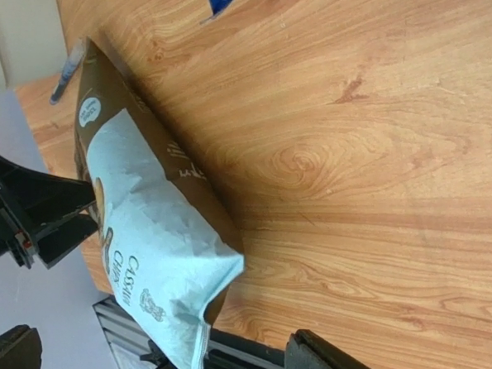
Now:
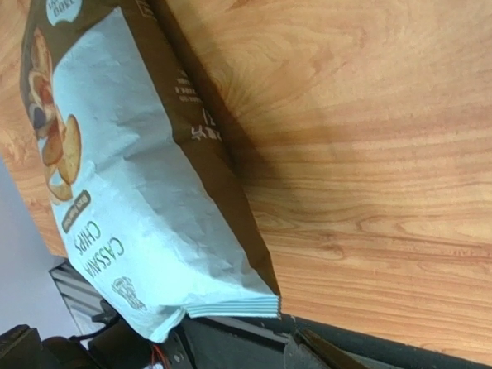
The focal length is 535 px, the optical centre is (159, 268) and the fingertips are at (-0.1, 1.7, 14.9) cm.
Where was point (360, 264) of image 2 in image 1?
[440, 338]
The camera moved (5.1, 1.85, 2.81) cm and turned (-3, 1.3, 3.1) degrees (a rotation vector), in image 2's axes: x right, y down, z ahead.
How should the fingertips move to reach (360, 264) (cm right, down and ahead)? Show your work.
Same point in image 1: (440, 338)
Lens distortion: small
Corrected for the turn = (440, 338) rotated by (3, -1.3, -3.1) degrees = (426, 294)
Parallax in x = 426 - 360 = 66 px
Pixels from centre = 426 - 159 = 267 px
Depth = (focal length * move right - pixels from centre * move ahead) / parallax = (535 * 5.1 - 267 * 2.81) / 66 = (2728.5 - 750.27) / 66 = 1978.23 / 66 = 30.0 cm
Right of the camera = (x - centre x) * depth / focal length = (360 - 159) * 30.0 / 535 = 11.3 cm
Down from the camera = (y - centre y) * depth / focal length = (264 - 268) * 30.0 / 535 = -0.2 cm
Offset = (right, down, depth) - fingertips = (11.3, -0.2, 30.0) - (-0.1, 1.7, 14.9) = (11.4, -1.9, 15.1) cm
Between the fingers? no
